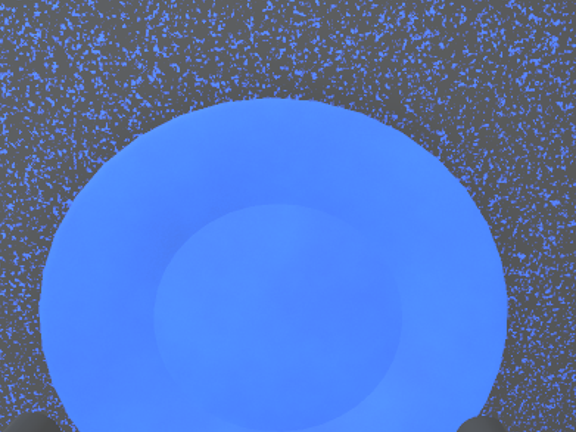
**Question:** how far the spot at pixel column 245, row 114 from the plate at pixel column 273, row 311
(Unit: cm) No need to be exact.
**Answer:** 9 cm

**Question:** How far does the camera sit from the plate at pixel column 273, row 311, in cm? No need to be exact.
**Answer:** 22 cm

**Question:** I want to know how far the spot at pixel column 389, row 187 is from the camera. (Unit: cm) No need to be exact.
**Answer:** 20 cm

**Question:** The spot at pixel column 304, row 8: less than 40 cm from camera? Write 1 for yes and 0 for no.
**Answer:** 1

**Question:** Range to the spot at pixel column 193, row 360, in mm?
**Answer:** 225 mm

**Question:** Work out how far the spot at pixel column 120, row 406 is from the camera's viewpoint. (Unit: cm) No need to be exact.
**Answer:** 22 cm

